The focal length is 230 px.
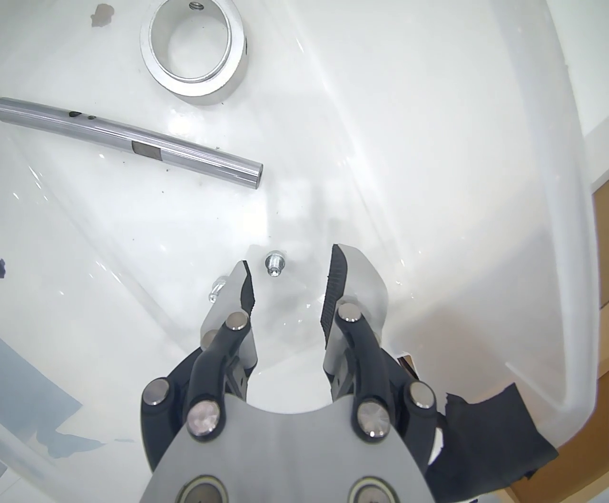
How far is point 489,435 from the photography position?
0.278 feet

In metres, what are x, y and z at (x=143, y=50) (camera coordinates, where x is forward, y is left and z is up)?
(0.105, 0.075, 0.101)

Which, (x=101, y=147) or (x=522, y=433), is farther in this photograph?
(x=101, y=147)

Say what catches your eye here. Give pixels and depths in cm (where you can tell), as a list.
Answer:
- clear bin [547, 190]
- small bolt [274, 263]: 15.3 cm

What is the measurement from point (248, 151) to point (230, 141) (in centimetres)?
1.2

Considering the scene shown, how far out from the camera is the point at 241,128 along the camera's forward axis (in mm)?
131

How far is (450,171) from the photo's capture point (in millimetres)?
142

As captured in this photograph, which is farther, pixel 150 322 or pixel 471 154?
pixel 150 322

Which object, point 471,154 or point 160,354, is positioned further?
point 160,354

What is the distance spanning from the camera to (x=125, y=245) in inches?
5.89

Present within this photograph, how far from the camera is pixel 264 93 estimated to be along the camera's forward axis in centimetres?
12.5

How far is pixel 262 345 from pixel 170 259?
3.63 inches

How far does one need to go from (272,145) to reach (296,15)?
7.0 cm

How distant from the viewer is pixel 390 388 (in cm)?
6.9

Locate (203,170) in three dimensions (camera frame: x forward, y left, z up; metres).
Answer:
(0.129, 0.052, 0.047)

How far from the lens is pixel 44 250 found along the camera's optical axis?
0.496 feet

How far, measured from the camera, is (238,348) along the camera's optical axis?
7.8cm

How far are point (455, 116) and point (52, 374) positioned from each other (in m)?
0.362
